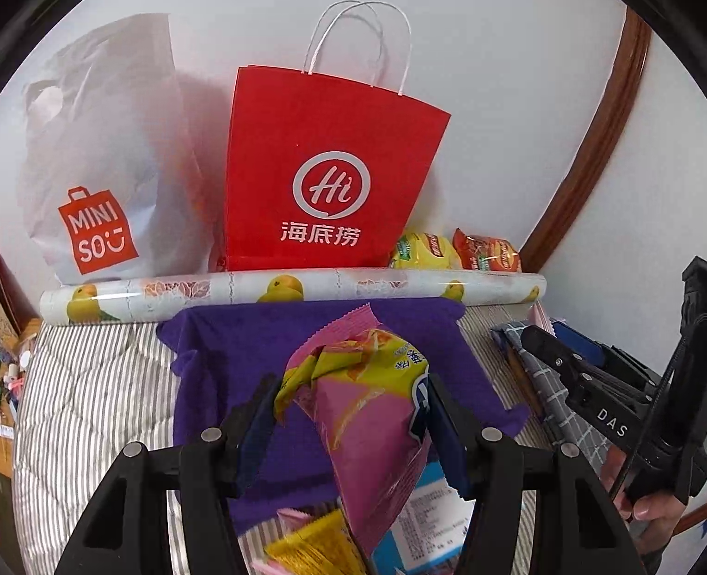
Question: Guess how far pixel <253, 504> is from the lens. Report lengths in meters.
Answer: 0.154 m.

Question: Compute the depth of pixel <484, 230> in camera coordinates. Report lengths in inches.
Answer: About 22.9 in.

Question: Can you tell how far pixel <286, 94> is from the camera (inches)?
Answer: 8.3 in or so.

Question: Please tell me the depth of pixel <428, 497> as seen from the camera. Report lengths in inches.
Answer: Roughly 6.7 in.

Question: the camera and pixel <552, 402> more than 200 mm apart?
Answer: yes

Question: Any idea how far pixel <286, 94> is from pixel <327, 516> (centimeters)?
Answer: It's about 35.8 cm.

